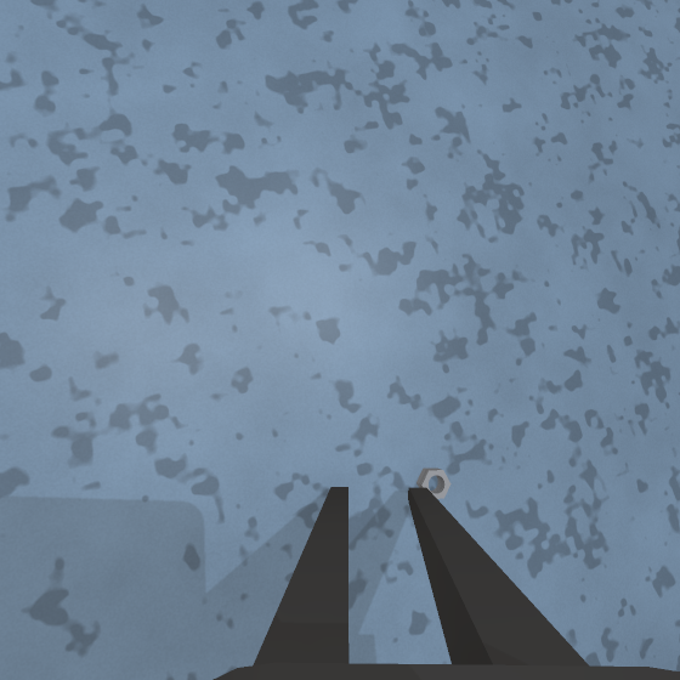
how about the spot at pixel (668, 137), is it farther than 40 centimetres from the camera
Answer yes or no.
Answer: No.
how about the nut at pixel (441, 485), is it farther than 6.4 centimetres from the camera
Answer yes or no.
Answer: Yes.
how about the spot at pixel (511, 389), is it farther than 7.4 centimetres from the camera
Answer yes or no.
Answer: Yes.
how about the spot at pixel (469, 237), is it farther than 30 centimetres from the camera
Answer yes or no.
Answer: No.
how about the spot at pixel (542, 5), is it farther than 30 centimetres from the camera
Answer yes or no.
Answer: No.
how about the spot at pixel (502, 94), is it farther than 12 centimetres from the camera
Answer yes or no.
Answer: Yes.
